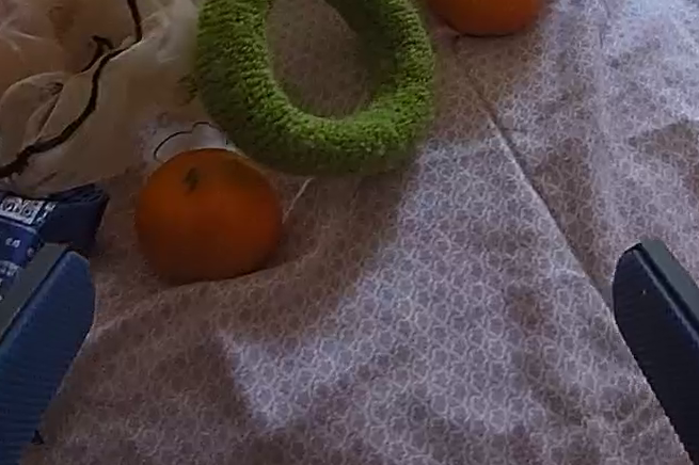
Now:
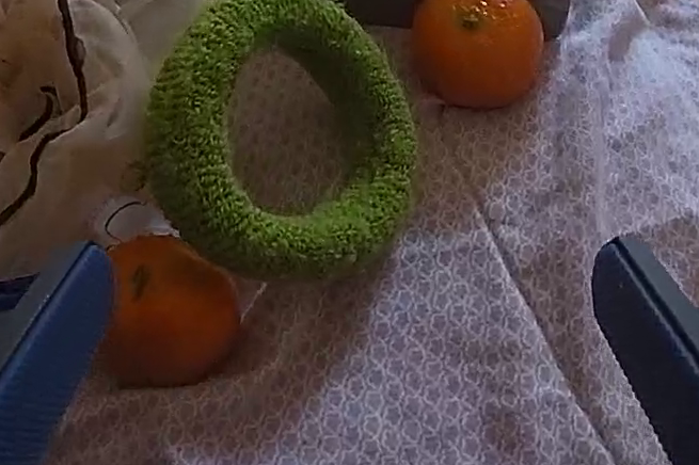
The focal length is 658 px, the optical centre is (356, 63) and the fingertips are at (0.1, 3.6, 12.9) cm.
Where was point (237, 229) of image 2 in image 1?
[278, 123]
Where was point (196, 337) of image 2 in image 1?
[242, 233]
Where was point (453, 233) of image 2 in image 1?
[470, 140]
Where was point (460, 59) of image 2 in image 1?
out of view
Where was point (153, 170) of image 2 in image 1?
[203, 79]
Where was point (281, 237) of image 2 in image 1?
[317, 131]
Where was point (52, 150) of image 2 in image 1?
[112, 70]
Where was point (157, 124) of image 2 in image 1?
[206, 39]
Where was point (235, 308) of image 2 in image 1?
[277, 209]
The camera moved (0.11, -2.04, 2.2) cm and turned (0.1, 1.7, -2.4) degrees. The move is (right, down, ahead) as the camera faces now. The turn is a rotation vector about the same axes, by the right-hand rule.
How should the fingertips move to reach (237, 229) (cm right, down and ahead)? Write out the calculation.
Match in image 1: (278, 123)
Lens distortion: small
Corrected for the turn = (278, 123) rotated by (-0.1, -1.7, 2.4) degrees = (256, 121)
Disparity in y = 121 - 229 = -108 px
Pixels from centre = 121 - 63 = 58 px
Depth = (focal length * move down - pixels from centre * move ahead) / disparity = (658 * (-2.04) - 58 * 2.2) / (-108) = (-1342.32 - 127.6) / (-108) = -1469.92 / (-108) = 13.6 cm
Right of the camera ≈ -2.6 cm
Down from the camera ≈ 3.6 cm
Offset = (right, down, depth) - fingertips = (-2.6, 3.6, 13.6) - (0.1, 3.6, 12.9) = (-2.7, 0.0, 0.7) cm
Between the fingers? maybe
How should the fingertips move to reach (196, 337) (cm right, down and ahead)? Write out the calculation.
Match in image 1: (242, 233)
Lens distortion: too large to triangulate
Depth by eye ≈ 13.2 cm
Right of the camera ≈ -3.5 cm
Down from the camera ≈ 6.0 cm
Offset = (right, down, depth) - fingertips = (-3.5, 6.0, 13.2) - (0.1, 3.6, 12.9) = (-3.6, 2.4, 0.3) cm
Between the fingers? no
